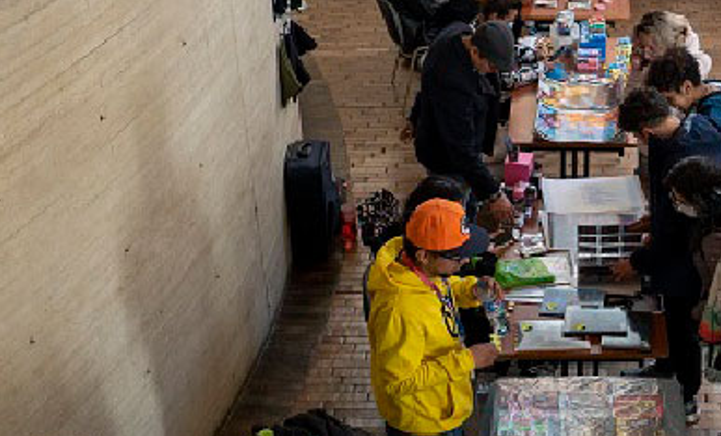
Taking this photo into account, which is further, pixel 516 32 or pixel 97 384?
pixel 516 32

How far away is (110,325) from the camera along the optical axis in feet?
19.6

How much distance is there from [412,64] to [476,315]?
535cm

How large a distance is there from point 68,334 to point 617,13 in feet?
17.2

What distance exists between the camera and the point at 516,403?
19.1ft

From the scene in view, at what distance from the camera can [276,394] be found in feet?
24.8

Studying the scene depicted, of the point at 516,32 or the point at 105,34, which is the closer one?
the point at 105,34

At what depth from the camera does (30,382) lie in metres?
5.43

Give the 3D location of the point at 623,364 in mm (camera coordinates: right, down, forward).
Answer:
(1244, 697, 6370)

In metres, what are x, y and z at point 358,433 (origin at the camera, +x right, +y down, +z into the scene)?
(0.00, 0.79, 5.06)

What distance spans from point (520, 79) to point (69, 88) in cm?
385

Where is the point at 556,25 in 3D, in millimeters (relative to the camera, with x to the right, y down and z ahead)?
(1344, -1329, 9206)

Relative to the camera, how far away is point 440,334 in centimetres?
524

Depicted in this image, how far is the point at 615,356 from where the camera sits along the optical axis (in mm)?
6032

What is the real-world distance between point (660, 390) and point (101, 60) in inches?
107

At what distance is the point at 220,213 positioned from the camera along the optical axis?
7074mm

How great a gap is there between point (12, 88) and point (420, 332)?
1732 mm

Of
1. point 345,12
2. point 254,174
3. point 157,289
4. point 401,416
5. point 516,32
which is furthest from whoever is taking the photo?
point 345,12

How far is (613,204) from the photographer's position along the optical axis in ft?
22.7

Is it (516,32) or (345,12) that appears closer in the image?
(516,32)

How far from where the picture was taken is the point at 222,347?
723 cm

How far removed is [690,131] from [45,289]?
2.92 metres

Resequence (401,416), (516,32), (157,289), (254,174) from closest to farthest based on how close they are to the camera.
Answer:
(401,416) < (157,289) < (254,174) < (516,32)
